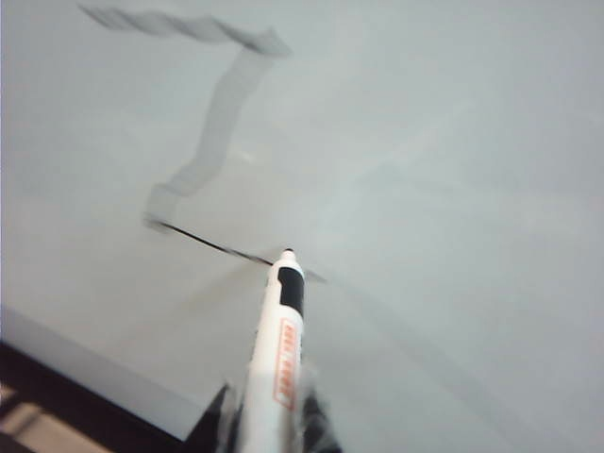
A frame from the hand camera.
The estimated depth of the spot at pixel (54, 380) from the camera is 17.3in.
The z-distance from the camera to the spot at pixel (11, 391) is 17.0in.
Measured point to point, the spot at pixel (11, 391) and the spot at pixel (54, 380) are 1.6in apart.
